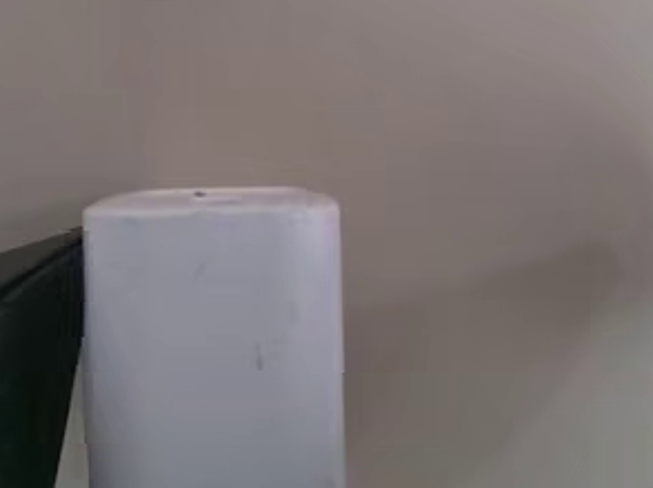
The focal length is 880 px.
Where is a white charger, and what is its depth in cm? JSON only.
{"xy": [216, 440], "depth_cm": 7.9}
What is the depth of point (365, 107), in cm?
10.8
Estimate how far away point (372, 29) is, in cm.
10.8
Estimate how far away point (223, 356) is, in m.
0.079
